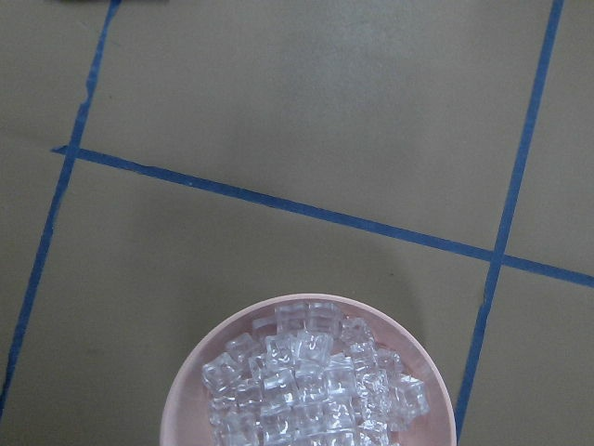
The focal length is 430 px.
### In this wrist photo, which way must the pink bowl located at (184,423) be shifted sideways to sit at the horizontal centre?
right

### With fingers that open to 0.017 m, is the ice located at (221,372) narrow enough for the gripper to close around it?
no

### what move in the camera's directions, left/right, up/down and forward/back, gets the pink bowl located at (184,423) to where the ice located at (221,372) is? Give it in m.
right 0.02 m, up 0.03 m, forward 0.02 m

